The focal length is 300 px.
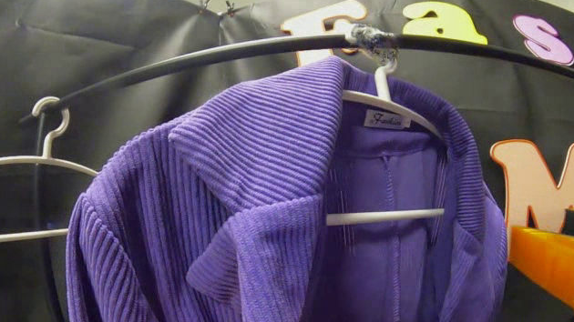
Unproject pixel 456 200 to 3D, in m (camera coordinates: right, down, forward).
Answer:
(0.138, 0.029, 0.206)

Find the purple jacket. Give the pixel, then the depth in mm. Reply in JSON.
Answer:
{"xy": [233, 248], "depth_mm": 103}

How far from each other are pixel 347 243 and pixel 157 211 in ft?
0.433

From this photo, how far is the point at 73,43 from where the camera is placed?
0.484m

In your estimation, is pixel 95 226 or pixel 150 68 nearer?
pixel 95 226

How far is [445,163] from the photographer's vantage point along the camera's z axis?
23.2 cm

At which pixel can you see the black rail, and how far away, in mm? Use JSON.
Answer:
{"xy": [197, 61], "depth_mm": 240}

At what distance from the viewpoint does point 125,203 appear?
0.341 ft

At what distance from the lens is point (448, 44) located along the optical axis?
21.7 cm

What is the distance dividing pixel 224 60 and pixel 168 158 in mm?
161

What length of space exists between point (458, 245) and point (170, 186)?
20.6cm

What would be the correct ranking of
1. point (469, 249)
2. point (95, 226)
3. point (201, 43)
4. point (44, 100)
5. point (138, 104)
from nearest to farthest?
1. point (95, 226)
2. point (469, 249)
3. point (44, 100)
4. point (138, 104)
5. point (201, 43)

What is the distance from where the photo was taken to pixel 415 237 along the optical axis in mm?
207

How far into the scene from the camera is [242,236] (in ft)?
0.326

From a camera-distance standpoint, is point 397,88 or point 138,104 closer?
point 397,88

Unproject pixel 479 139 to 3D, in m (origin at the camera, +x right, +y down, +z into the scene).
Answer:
(0.398, -0.076, 0.516)

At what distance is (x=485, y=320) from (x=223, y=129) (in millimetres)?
255

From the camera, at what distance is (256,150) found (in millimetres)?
118

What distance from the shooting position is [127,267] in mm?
95
